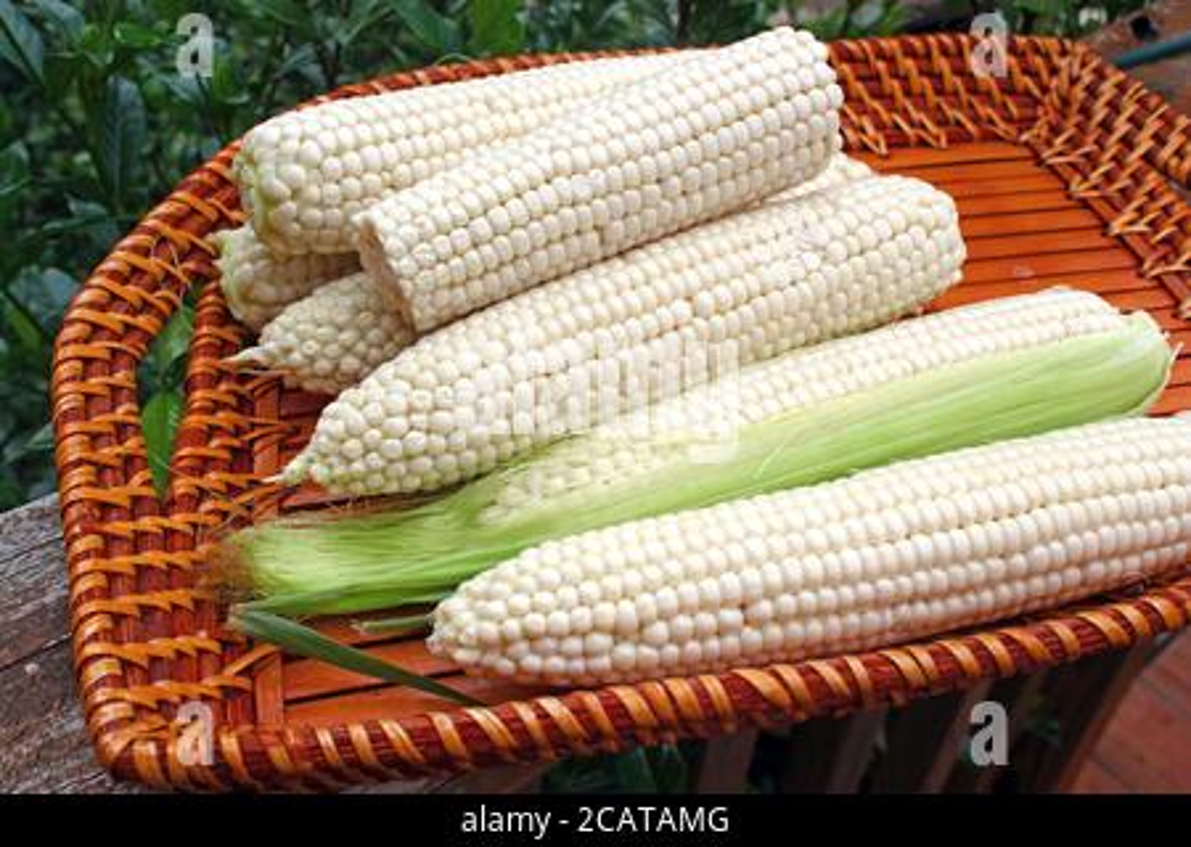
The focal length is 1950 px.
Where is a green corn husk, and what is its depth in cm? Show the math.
Pixel: (684, 483)
Edge pixels: (255, 586), (1168, 356)
Apparent span = sqrt((1168 - 255)**2 + (586 - 356)**2) = 942 px
Real span ~ 22.0 cm
Distance = focal length * real span / apparent span = 1950 * 22.0 / 942 = 45.5 cm
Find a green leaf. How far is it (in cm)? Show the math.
Pixel: (337, 652)
Edge pixels: (231, 615), (480, 705)
Apparent span = sqrt((480 - 231)**2 + (705 - 615)**2) = 265 px
Real span ~ 5.8 cm
Distance = focal length * real span / apparent span = 1950 * 5.8 / 265 = 42.7 cm
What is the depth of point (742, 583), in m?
0.419
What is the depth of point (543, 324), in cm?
45.7
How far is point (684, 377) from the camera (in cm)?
47.3
